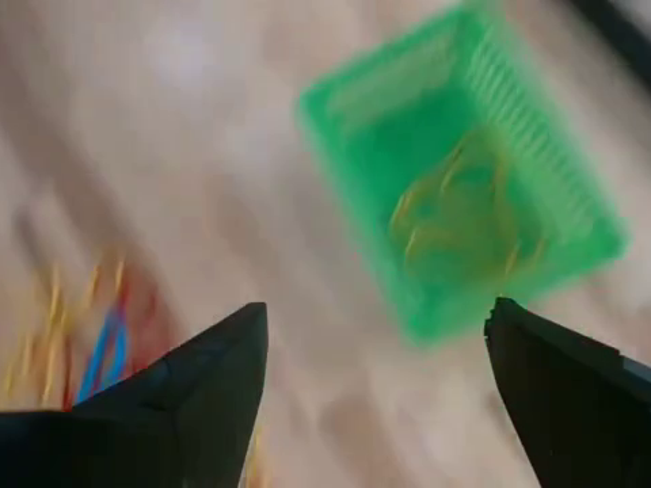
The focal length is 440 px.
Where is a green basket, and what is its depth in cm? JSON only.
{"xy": [438, 90], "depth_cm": 27.8}
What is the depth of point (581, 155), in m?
0.264
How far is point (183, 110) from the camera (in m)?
0.320
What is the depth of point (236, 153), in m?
0.308
